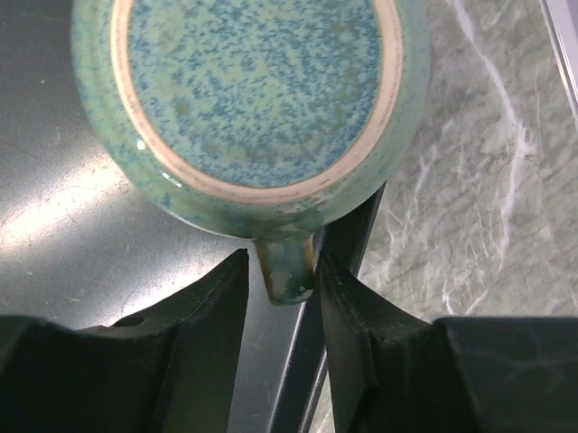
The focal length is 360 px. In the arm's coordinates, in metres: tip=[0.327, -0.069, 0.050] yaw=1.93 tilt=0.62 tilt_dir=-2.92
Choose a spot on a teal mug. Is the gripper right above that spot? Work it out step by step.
Teal mug: pixel (257, 116)
Going straight down, the gripper lands at: (283, 258)
Gap right in the image ≈ -0.009 m
Gap up in the image ≈ 0.057 m
Image right, in the arm's axes = (cos(yaw), sin(yaw)) = (cos(1.93), sin(1.93)) = (-0.352, 0.936)
Image up, in the arm's axes = (-sin(yaw), cos(yaw)) = (-0.936, -0.352)
Move = gap right × image right + gap up × image up = -0.009 × (-0.352, 0.936) + 0.057 × (-0.936, -0.352) = (-0.050, -0.028) m
New position = tip + move = (0.327, -0.069) + (-0.050, -0.028) = (0.277, -0.097) m
Distance to move = √((-0.050)² + (-0.028)²) = 0.057 m
Lined up (within 0.02 m)? 0.057 ≥ 0.02, so no
